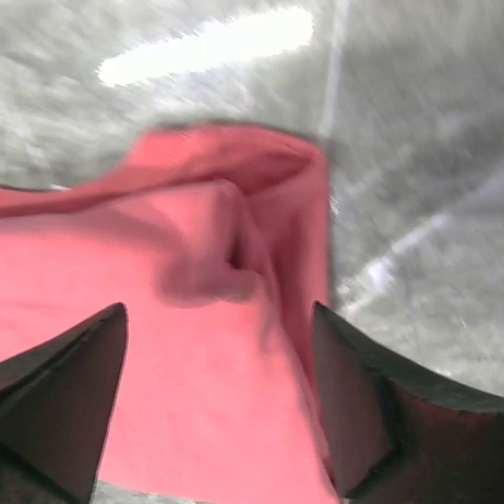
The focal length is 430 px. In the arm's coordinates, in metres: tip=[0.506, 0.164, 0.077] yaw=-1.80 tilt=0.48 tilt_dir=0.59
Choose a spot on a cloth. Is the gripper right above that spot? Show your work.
Cloth: at (203, 234)
Going straight down, the gripper lands at: (226, 299)
Offset right in the image ≈ -0.013 m
Offset up in the image ≈ 0.020 m
Image right, in the arm's axes = (cos(yaw), sin(yaw)) = (cos(-1.80), sin(-1.80)) = (-0.227, -0.974)
Image up, in the arm's axes = (-sin(yaw), cos(yaw)) = (0.974, -0.227)
Move = offset right × image right + offset up × image up = -0.013 × (-0.227, -0.974) + 0.020 × (0.974, -0.227) = (0.022, 0.008) m
New position = tip + move = (0.506, 0.164) + (0.022, 0.008) = (0.528, 0.172) m
Distance to move = √(0.022² + 0.008²) = 0.023 m
Lined up (within 0.02 m)? 0.023 ≥ 0.02, so no
